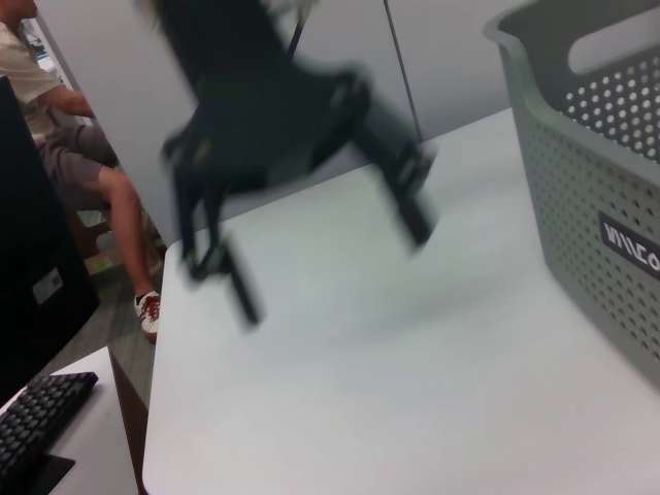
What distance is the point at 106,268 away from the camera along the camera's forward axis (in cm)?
235.9

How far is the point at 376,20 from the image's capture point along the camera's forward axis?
745mm

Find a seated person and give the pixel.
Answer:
[62,155]

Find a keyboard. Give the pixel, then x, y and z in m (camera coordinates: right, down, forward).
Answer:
(41, 423), at (-0.393, 0.230, 0.842)

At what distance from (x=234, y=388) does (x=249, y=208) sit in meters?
0.407

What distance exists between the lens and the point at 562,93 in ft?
1.494

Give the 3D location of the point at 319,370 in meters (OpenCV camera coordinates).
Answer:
(-0.013, 0.092, 0.478)

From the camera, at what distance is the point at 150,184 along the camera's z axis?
84.3cm

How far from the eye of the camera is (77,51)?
749mm

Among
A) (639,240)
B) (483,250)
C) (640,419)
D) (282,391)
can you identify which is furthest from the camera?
(483,250)

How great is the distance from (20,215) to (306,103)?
59.0 cm

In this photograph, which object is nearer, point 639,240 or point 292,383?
point 639,240

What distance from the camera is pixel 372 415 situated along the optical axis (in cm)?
42.1

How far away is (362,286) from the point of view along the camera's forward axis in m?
0.553

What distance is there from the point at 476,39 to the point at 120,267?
2012 millimetres

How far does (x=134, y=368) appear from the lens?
6.058ft

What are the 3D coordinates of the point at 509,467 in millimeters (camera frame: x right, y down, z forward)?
(98, 122, 354)

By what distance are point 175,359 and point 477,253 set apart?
0.281 meters

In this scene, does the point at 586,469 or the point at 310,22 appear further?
the point at 310,22
